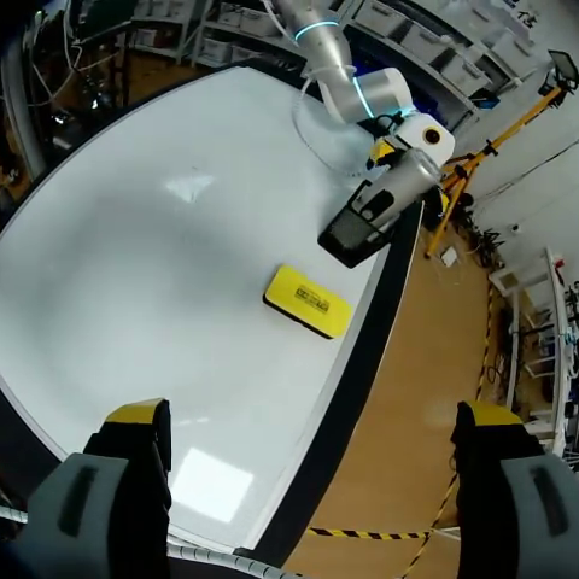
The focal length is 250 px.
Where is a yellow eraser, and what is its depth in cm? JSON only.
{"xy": [292, 294], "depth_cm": 30.8}
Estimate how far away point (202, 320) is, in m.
0.28
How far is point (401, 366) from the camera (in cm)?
135.0
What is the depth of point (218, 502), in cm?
20.8
